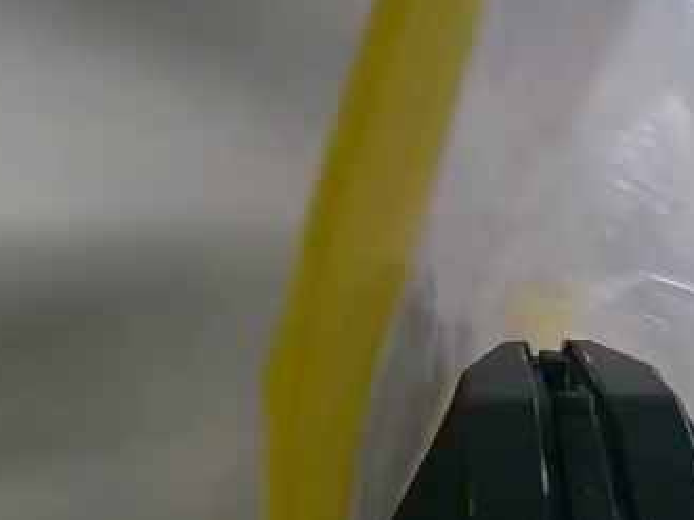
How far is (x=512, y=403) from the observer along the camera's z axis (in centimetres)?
7.1

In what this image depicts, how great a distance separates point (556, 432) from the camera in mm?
69

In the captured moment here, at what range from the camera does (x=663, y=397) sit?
71 mm

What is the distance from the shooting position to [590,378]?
0.076 m

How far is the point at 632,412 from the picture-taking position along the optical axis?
69mm

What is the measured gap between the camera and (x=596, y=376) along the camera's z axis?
7.6 centimetres
